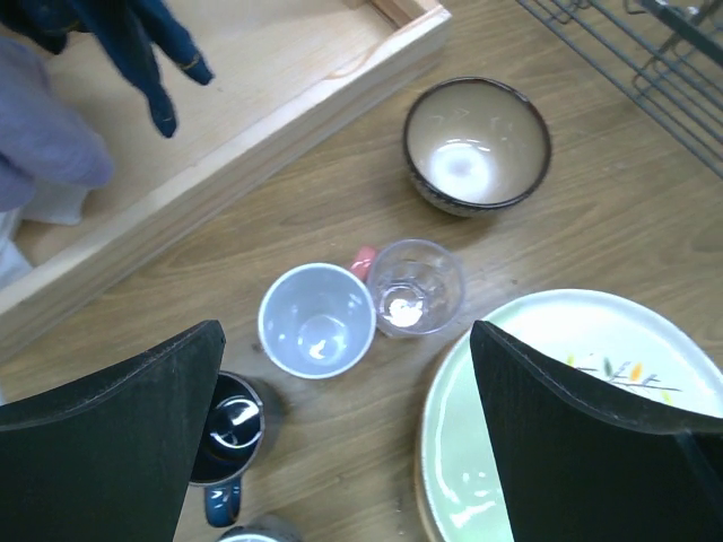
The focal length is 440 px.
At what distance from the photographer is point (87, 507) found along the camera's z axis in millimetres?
78

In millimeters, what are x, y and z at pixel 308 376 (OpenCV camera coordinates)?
(-31, 56, 249)

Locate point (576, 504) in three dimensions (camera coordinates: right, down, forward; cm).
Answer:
(3.7, 4.0, 7.6)

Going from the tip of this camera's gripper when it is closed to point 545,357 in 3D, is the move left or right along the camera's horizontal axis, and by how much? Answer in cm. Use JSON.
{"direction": "right", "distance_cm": 5.1}

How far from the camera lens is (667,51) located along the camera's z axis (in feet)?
1.42

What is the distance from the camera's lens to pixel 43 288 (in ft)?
0.97

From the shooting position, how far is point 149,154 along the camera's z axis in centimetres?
37.8

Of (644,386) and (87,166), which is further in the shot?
(644,386)

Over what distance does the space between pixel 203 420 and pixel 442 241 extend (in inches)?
10.69

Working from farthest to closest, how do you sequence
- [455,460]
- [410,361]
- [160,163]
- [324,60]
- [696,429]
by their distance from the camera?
[324,60] → [160,163] → [410,361] → [455,460] → [696,429]

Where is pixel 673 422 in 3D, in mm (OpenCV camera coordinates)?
(46, 22, 65)

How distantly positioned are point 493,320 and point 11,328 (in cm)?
33.3

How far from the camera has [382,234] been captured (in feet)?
1.21

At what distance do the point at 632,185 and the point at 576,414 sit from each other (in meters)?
0.39

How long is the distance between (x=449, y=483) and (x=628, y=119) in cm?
36.5

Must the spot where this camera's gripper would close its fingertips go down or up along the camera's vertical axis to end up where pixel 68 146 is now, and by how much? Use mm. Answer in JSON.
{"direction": "up", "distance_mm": 86}

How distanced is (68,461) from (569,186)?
1.333ft

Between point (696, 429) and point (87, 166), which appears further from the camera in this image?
point (87, 166)

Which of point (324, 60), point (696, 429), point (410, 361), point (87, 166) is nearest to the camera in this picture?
point (696, 429)

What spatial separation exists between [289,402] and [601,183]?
0.33 metres

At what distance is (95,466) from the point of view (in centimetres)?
8.1

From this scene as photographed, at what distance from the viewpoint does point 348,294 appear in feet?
0.94

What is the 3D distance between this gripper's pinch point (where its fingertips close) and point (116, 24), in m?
0.16

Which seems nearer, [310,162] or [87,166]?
[87,166]

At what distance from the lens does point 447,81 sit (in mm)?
342

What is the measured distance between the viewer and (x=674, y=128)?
1.346 ft

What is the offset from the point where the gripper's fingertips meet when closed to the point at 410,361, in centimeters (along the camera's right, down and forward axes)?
(4.2, 4.7, 19.2)
